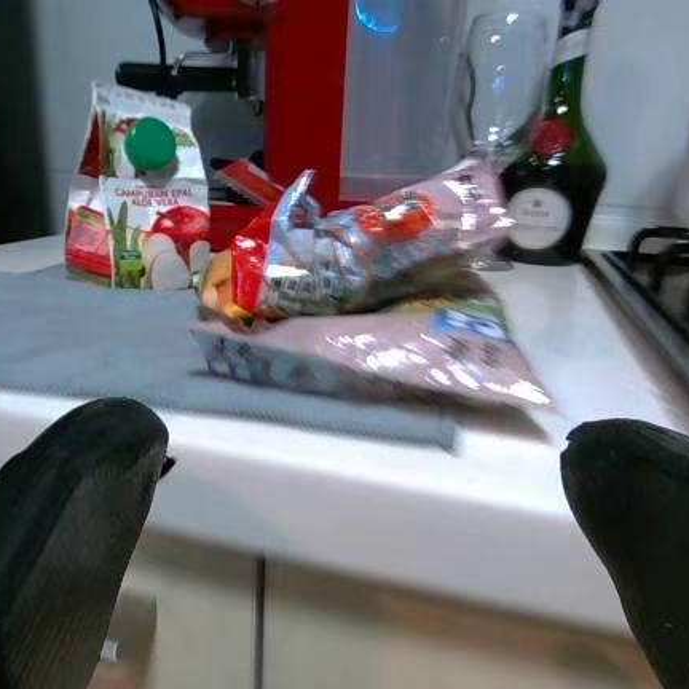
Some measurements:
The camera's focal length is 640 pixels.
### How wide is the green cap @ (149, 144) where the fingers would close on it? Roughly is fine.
0.03 m

